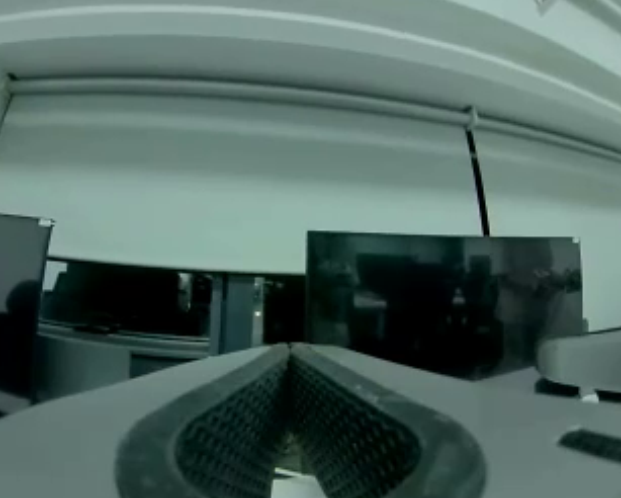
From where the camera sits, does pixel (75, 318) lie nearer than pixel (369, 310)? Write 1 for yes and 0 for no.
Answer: 0
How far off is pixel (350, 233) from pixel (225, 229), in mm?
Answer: 480 mm
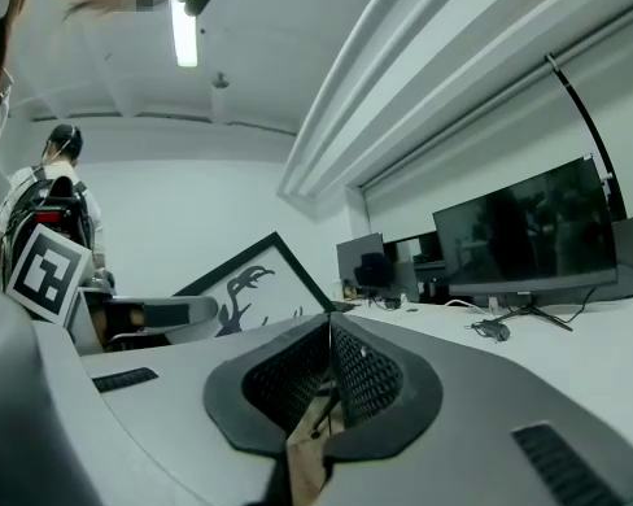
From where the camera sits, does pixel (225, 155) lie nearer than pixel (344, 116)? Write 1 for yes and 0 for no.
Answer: 0
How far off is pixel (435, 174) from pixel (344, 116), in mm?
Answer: 720 mm
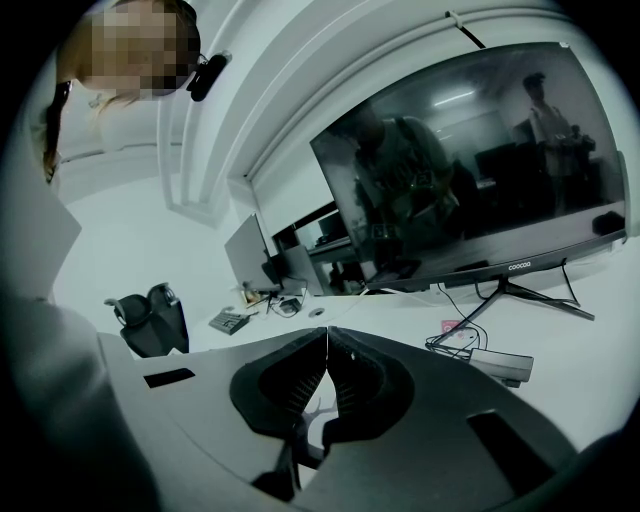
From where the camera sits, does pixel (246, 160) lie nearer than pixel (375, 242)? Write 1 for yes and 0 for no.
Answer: 0
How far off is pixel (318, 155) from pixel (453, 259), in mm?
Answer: 324 mm
